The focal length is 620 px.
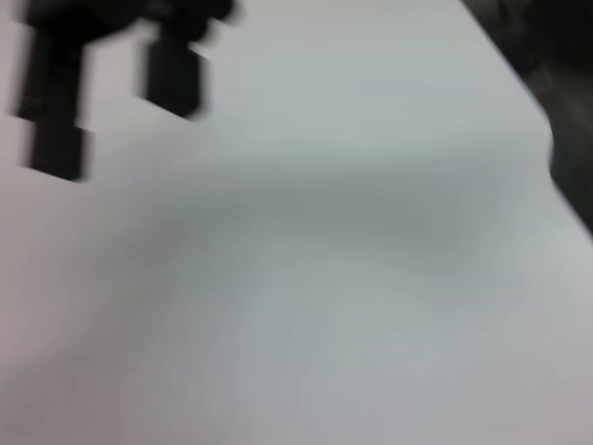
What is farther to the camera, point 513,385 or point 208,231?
point 208,231

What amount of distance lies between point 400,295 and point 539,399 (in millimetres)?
89

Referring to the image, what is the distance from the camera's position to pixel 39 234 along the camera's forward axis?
42.5 cm

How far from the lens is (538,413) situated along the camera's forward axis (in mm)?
308

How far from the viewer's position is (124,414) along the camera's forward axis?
1.101ft

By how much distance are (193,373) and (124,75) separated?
0.288 m

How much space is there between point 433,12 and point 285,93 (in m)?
0.148

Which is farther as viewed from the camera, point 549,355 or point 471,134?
point 471,134

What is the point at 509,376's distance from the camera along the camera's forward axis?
1.053 feet

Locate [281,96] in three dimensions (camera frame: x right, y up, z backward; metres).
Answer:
(-0.012, 0.097, -0.483)

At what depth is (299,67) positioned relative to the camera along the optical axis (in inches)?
19.83

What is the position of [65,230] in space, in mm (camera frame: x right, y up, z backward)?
(-157, -5, -424)

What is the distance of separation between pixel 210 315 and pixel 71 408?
0.091m

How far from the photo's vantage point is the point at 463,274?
363mm

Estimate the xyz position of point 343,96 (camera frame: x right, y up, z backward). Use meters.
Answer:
(0.036, 0.095, -0.474)

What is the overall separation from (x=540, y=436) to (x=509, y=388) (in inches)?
1.04

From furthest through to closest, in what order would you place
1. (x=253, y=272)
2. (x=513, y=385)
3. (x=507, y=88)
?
(x=507, y=88) → (x=253, y=272) → (x=513, y=385)

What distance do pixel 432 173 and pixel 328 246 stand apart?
0.289 ft

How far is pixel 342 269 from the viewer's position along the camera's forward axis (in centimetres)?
37.6

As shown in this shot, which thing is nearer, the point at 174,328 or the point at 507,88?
the point at 174,328

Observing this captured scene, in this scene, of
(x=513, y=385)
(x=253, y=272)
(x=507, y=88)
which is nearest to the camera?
(x=513, y=385)

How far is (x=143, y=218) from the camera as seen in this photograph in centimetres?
42.2

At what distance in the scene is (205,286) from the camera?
381 mm
